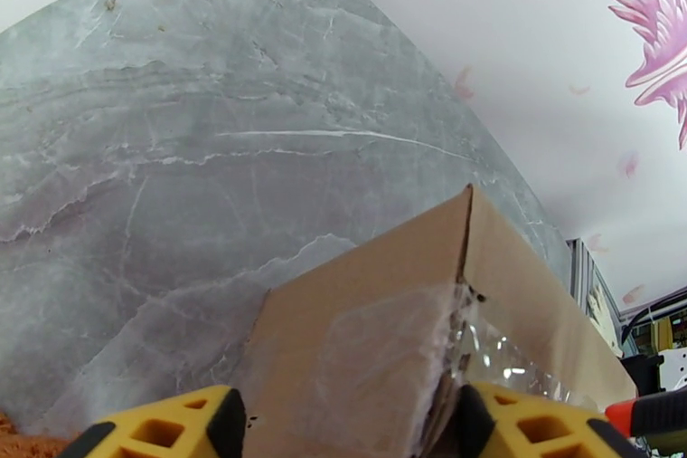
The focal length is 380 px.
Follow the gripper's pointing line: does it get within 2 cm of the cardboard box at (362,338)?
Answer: yep
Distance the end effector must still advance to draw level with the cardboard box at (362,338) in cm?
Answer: roughly 3.2 cm
